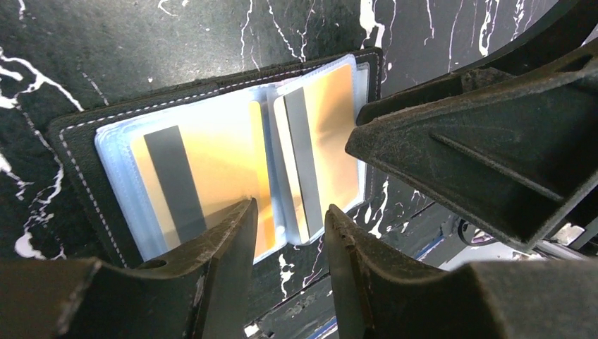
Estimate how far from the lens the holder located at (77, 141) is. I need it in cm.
Maybe 10.2 cm.

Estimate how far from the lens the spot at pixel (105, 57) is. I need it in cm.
Maybe 9.9 cm.

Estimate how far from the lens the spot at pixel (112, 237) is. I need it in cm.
Maybe 11.8 cm.

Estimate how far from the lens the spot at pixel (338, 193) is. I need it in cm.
Maybe 18.7 cm.

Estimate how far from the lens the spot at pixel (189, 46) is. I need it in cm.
Maybe 11.2 cm.

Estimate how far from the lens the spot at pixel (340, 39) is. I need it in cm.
Maybe 15.3 cm.

